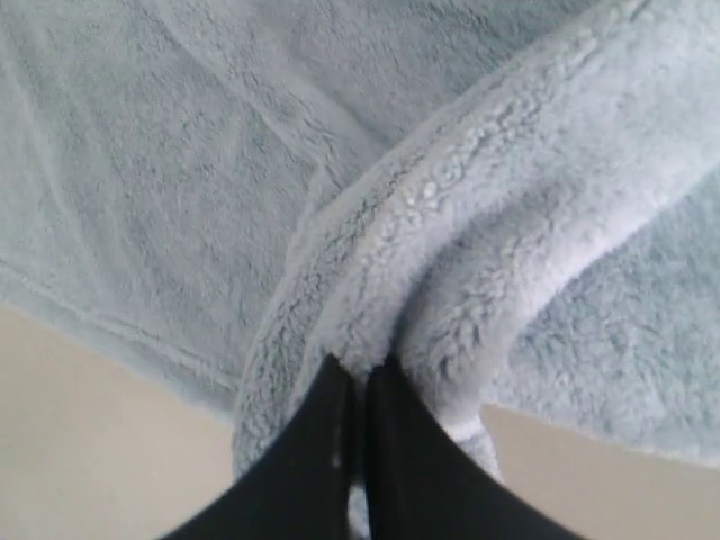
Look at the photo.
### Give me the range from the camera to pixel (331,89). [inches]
around 8.0 inches

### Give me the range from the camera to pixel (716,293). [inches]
around 6.0 inches

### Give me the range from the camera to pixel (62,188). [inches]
around 11.4 inches

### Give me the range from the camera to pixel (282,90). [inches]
around 8.3 inches

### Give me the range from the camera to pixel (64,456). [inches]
around 12.4 inches

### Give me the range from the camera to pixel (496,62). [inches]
around 6.9 inches

